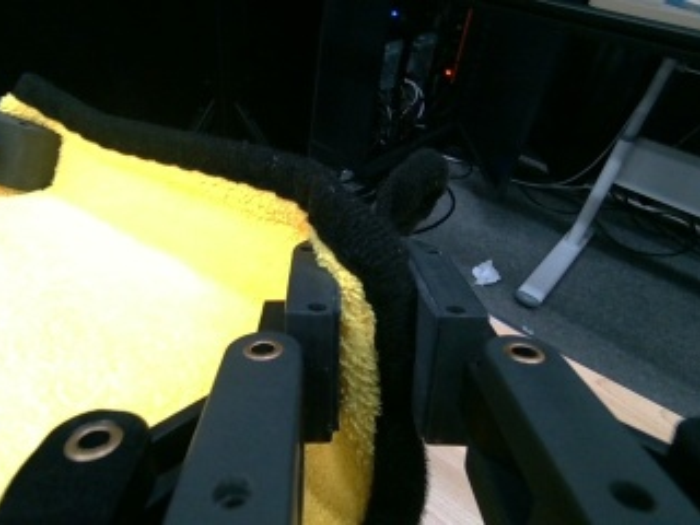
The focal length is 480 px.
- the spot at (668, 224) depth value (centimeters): 168
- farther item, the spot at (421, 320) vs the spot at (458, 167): spot at (458, 167)
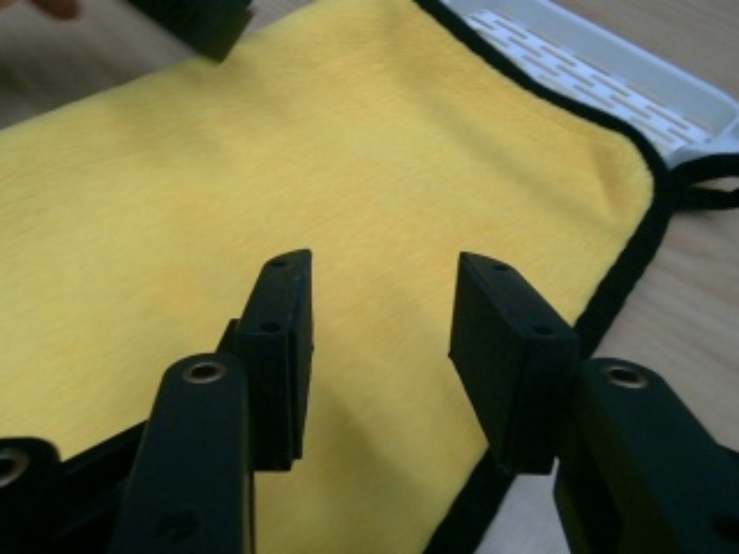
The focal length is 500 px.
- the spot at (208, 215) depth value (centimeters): 17
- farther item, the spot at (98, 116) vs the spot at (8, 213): spot at (98, 116)
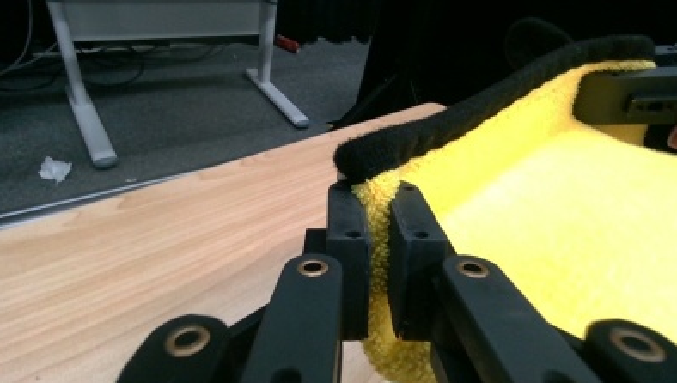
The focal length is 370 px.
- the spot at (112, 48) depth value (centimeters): 166
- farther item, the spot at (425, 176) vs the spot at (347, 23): spot at (347, 23)
